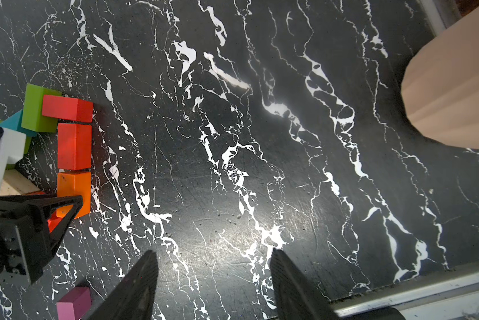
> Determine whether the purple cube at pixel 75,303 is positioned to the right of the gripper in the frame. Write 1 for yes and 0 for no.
0
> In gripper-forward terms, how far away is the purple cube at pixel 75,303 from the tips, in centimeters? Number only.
9.1
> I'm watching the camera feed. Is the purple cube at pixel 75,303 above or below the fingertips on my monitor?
below
